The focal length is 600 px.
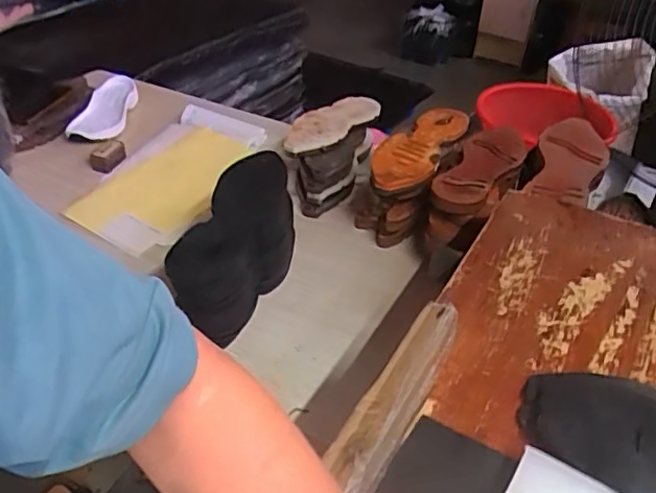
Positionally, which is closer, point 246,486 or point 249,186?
point 246,486

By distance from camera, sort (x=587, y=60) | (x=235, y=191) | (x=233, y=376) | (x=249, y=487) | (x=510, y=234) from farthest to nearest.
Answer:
(x=587, y=60), (x=235, y=191), (x=510, y=234), (x=233, y=376), (x=249, y=487)

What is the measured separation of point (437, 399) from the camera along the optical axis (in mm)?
540

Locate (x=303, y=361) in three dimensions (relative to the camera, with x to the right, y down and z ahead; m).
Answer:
(-0.034, 0.158, 0.824)

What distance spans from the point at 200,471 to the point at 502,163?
0.768 meters

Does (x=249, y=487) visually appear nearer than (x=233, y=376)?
Yes

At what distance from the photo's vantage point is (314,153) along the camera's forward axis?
3.581 feet

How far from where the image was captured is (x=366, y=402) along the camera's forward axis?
503mm

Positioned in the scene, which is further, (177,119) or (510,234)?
(177,119)

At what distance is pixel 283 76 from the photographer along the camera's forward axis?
2.414m

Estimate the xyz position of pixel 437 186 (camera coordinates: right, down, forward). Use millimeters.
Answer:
(167, -92, 918)

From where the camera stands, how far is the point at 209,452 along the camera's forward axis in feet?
1.115

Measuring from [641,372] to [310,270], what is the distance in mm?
512

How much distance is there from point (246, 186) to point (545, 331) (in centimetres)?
45.0

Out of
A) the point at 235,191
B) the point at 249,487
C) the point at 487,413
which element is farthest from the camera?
the point at 235,191

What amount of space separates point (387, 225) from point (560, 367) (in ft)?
1.520

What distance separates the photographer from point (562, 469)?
449 millimetres

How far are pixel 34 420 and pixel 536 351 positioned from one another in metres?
0.452

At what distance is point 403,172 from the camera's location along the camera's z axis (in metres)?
0.970

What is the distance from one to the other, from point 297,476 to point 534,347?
326 mm

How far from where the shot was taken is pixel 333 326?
2.843 feet

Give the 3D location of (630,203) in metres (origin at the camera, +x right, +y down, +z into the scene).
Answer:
(0.538, -0.077, 1.069)

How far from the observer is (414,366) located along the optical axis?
535mm
